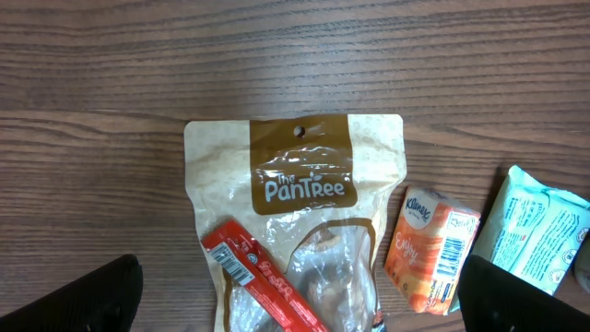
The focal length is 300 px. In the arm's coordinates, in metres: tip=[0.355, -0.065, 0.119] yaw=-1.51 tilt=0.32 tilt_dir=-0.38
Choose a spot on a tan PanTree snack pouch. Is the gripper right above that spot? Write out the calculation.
Tan PanTree snack pouch: at (298, 176)
Where the gripper would land: (273, 191)
Offset right in the picture: about 0.018 m
Offset up in the picture: about 0.009 m
Picture right, in the arm's axes = (cos(yaw), sin(yaw)) = (cos(-1.51), sin(-1.51)) = (0.061, -0.998)
Picture up, in the arm's axes = (-sin(yaw), cos(yaw)) = (0.998, 0.061)
Move = offset right * picture right + offset up * picture up = 0.018 * (0.061, -0.998) + 0.009 * (0.998, 0.061) = (0.010, -0.017) m
New position = tip + move = (0.355, -0.065) + (0.010, -0.017) = (0.365, -0.082) m
Length of the move = sqrt(0.010^2 + (-0.017)^2) = 0.01972 m
Lined up (within 0.02 m)? 0.01972 < 0.02, so yes
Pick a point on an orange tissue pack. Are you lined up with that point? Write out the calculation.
Orange tissue pack: at (437, 222)
Where the gripper would land: (273, 191)
Offset right in the picture: about 0.103 m
Offset up in the picture: about -0.017 m
Picture right, in the arm's axes = (cos(yaw), sin(yaw)) = (cos(-1.51), sin(-1.51)) = (0.061, -0.998)
Picture up, in the arm's axes = (-sin(yaw), cos(yaw)) = (0.998, 0.061)
Move = offset right * picture right + offset up * picture up = 0.103 * (0.061, -0.998) + (-0.017) * (0.998, 0.061) = (-0.011, -0.104) m
New position = tip + move = (0.355, -0.065) + (-0.011, -0.104) = (0.344, -0.169) m
Length of the move = sqrt((-0.011)^2 + (-0.104)^2) = 0.105 m
Lined up (within 0.02 m)? 0.105 >= 0.02, so no
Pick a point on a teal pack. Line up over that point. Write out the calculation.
Teal pack: at (536, 227)
Where the gripper would land: (273, 191)
Offset right in the picture: about 0.202 m
Offset up in the picture: about -0.034 m
Picture right, in the arm's axes = (cos(yaw), sin(yaw)) = (cos(-1.51), sin(-1.51)) = (0.061, -0.998)
Picture up, in the arm's axes = (-sin(yaw), cos(yaw)) = (0.998, 0.061)
Move = offset right * picture right + offset up * picture up = 0.202 * (0.061, -0.998) + (-0.034) * (0.998, 0.061) = (-0.022, -0.204) m
New position = tip + move = (0.355, -0.065) + (-0.022, -0.204) = (0.333, -0.269) m
Length of the move = sqrt((-0.022)^2 + (-0.204)^2) = 0.205 m
Lined up before the move (within 0.02 m)? 0.205 >= 0.02, so no
